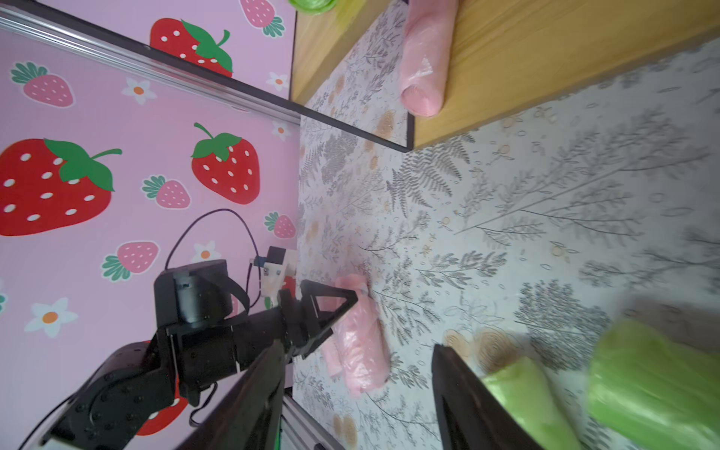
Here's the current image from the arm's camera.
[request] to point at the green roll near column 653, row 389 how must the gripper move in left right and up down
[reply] right 0.146 m, then down 0.037 m
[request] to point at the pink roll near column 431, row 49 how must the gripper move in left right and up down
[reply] right 0.076 m, then up 0.119 m
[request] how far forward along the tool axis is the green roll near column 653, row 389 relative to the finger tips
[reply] ~0.015 m
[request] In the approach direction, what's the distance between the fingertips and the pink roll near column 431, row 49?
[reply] ~0.242 m
